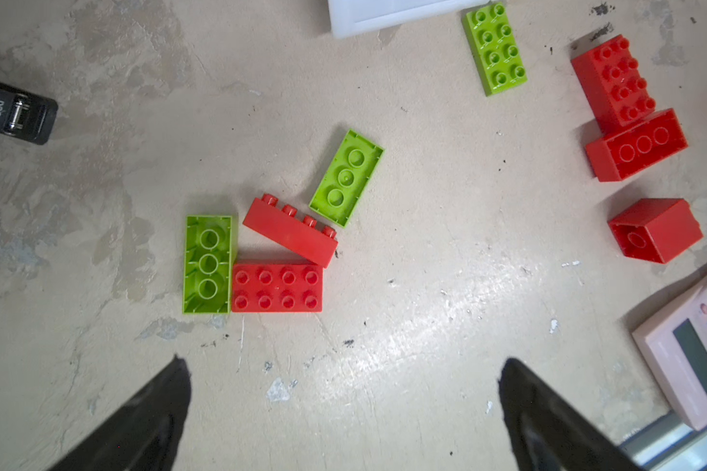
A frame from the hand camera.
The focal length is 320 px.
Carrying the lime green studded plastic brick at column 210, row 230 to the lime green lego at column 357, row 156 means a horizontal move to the right in the frame.
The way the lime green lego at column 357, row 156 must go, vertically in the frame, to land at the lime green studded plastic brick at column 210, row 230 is down.
